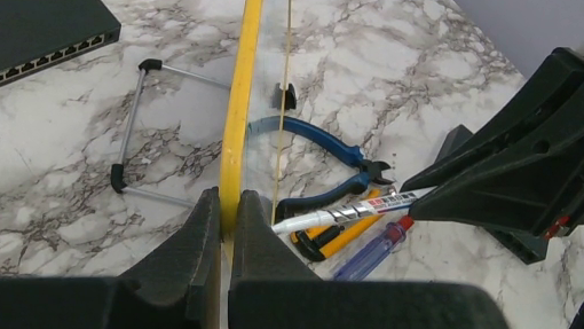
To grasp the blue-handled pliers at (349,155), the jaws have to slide right.
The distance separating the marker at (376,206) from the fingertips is 14.9 centimeters.
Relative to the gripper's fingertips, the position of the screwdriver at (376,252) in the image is lower.
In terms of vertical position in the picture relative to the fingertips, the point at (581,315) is further down.
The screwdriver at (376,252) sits 33.6 centimeters from the gripper's fingertips.
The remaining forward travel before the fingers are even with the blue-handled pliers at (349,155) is 22.7 centimeters.
